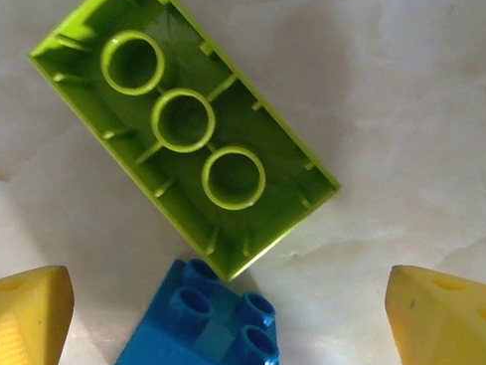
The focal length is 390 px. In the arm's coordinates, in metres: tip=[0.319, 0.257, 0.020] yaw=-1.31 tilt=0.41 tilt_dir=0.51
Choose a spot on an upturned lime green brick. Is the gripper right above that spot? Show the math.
Upturned lime green brick: pixel (183, 119)
Going straight down, the gripper lands at: (230, 286)
Offset right in the picture: about -0.012 m
Offset up in the picture: about 0.039 m
Picture right, in the arm's axes = (cos(yaw), sin(yaw)) = (cos(-1.31), sin(-1.31)) = (0.258, -0.966)
Picture up, in the arm's axes = (-sin(yaw), cos(yaw)) = (0.966, 0.258)
Move = offset right * picture right + offset up * picture up = -0.012 * (0.258, -0.966) + 0.039 * (0.966, 0.258) = (0.035, 0.022) m
Target = tip + move = (0.319, 0.257) + (0.035, 0.022) = (0.354, 0.279) m
Length of the move = sqrt(0.035^2 + 0.022^2) = 0.041 m
Lined up (within 0.02 m)? 0.041 >= 0.02, so no
